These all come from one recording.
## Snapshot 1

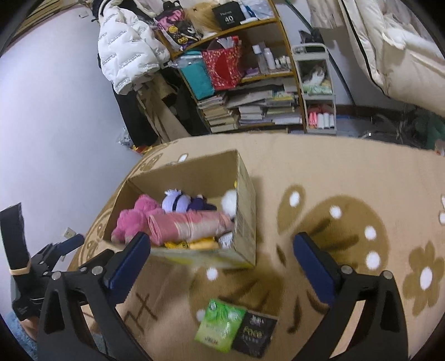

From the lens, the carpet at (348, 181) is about 9.9 in away.
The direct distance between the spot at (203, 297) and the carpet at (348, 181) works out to 12.6 in.
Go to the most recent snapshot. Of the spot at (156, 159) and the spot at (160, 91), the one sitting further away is the spot at (160, 91).
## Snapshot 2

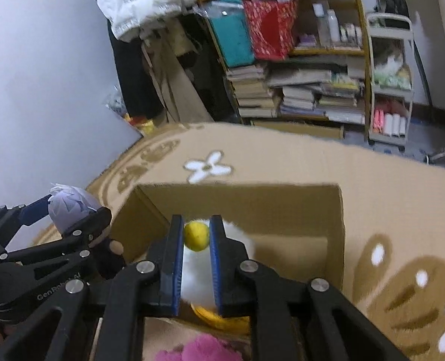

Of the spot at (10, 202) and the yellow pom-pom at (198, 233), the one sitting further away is the spot at (10, 202).
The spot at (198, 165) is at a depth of 18.3 in.
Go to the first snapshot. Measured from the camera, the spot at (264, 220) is 10.9 in away.
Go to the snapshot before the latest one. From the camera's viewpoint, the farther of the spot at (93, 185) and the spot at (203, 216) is the spot at (93, 185).
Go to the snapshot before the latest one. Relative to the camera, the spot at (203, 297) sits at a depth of 9.0 in.
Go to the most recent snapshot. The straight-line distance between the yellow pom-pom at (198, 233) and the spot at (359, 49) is 36.7 in.
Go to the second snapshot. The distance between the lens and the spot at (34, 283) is 3.6 in.
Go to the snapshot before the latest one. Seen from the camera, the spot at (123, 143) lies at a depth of 44.9 in.
